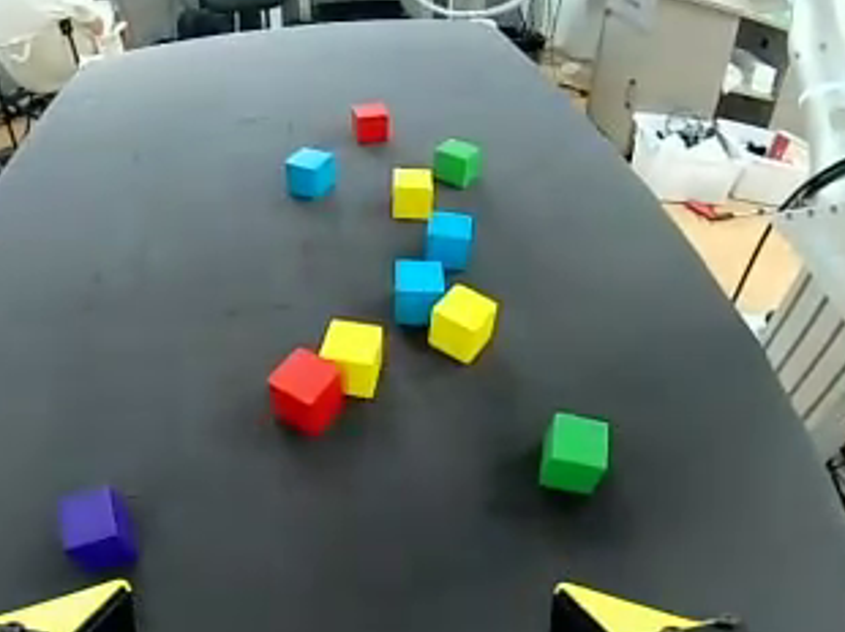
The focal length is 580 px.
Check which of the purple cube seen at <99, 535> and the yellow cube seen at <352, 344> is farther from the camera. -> The yellow cube
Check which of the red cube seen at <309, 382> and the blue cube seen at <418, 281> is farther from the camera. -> The blue cube
